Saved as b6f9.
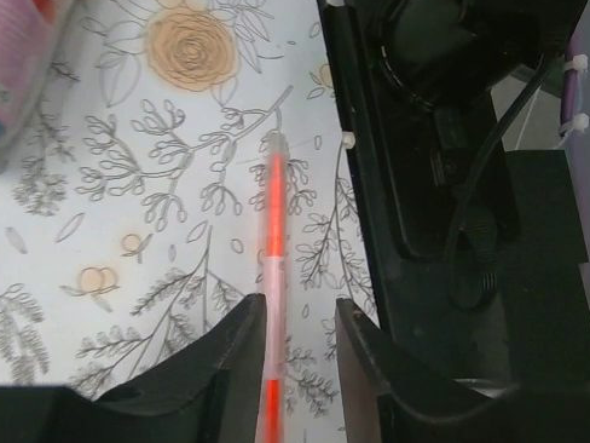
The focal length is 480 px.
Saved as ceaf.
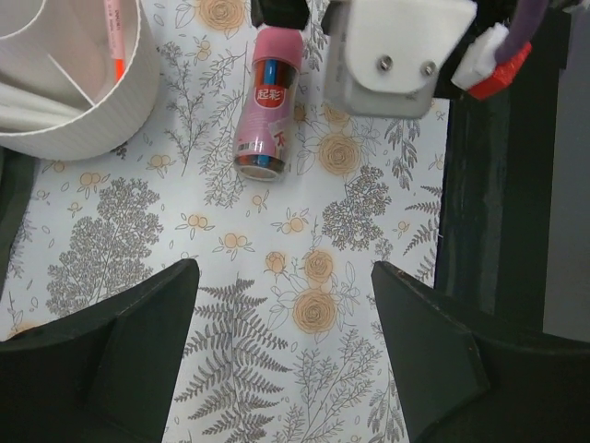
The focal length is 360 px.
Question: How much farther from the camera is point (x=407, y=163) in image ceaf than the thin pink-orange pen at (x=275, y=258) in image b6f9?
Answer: 0.158 metres.

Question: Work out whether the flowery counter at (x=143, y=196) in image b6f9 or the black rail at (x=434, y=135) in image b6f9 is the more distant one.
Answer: The black rail.

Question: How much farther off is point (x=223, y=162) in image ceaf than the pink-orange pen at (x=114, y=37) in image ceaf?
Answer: 0.080 metres.

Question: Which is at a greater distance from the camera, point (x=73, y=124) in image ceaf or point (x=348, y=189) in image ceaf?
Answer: Point (x=348, y=189) in image ceaf.

